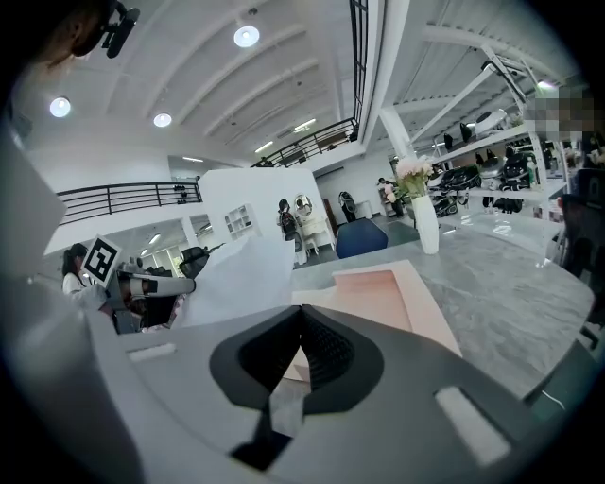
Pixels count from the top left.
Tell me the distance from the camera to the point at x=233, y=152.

22.0 feet

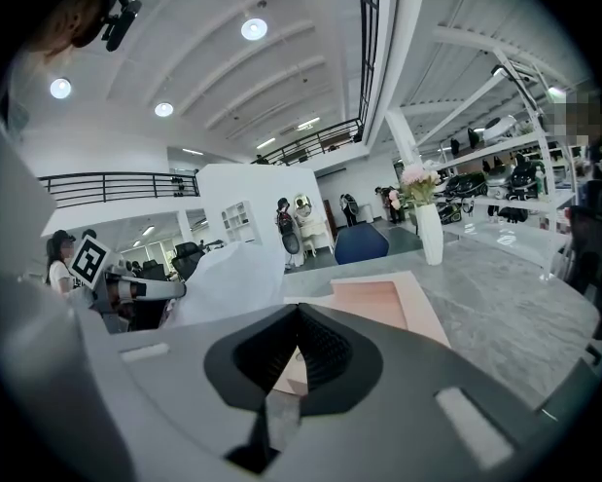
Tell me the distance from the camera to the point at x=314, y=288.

1.9 feet

